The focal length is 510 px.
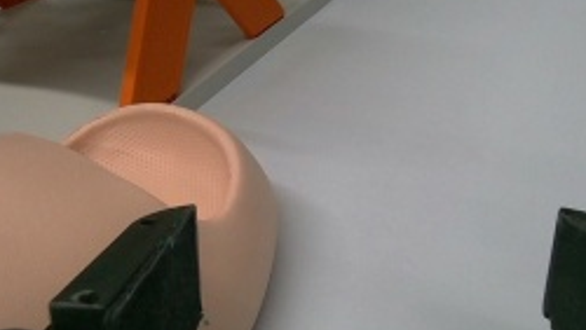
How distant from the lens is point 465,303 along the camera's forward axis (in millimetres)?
155

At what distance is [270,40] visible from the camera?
0.33 m

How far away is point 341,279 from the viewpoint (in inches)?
6.69

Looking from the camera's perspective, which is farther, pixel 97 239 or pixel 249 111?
pixel 249 111

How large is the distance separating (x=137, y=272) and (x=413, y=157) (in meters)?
0.17

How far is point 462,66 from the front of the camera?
280mm

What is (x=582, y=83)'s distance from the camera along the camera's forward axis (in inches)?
9.88

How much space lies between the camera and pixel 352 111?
0.26 metres

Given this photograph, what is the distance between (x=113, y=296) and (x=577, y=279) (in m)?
0.07

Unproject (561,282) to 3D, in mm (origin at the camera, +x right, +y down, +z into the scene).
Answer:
(50, 22, 90)

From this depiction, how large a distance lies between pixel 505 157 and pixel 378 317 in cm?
9.8

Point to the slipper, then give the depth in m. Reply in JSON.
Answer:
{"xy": [3, 223], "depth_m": 0.111}

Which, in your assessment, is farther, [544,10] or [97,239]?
[544,10]

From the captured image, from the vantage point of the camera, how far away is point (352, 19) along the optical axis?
0.35 meters

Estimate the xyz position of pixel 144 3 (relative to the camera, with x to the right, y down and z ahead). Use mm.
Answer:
(-66, -72, 236)

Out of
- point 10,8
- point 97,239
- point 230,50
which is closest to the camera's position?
point 97,239

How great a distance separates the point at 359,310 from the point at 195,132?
8.4cm

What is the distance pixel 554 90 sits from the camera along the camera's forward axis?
249 millimetres
